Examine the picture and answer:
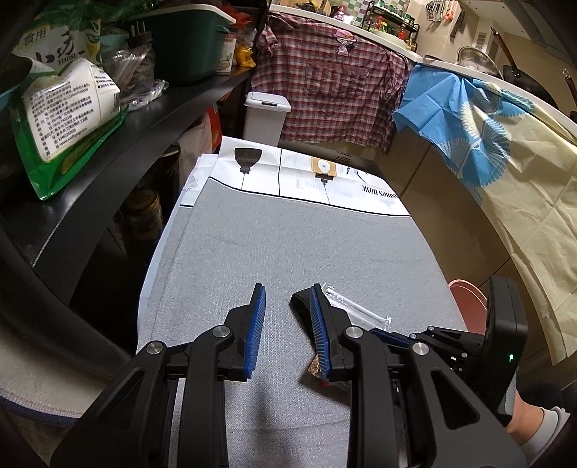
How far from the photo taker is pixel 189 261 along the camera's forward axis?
23.1cm

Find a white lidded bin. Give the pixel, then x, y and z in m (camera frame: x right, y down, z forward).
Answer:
(266, 115), at (-0.092, -0.490, 0.815)

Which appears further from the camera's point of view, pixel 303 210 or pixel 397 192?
pixel 397 192

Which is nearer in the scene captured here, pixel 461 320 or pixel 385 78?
pixel 461 320

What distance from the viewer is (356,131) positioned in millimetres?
1076

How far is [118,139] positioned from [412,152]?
1102 millimetres

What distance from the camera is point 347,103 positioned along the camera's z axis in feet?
3.183

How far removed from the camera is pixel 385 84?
2.821ft

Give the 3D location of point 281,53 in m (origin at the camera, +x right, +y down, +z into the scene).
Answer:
(-0.035, -0.843, 0.775)

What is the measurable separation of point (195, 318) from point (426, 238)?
0.880 m

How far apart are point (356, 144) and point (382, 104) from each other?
11.43 inches

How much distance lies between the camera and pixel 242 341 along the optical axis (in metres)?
0.074

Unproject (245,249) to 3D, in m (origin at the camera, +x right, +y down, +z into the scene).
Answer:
(-0.056, 0.019, 0.281)

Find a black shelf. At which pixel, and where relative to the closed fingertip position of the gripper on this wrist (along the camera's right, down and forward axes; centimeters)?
(144,119), offset (-15.2, -15.7, 4.4)

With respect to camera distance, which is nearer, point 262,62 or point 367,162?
point 262,62

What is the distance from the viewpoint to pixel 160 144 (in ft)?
0.630

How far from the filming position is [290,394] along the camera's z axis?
0.568 ft

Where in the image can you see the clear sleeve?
(356, 308)

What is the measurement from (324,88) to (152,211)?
97.7 cm

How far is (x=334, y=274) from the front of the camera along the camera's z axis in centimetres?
29.4
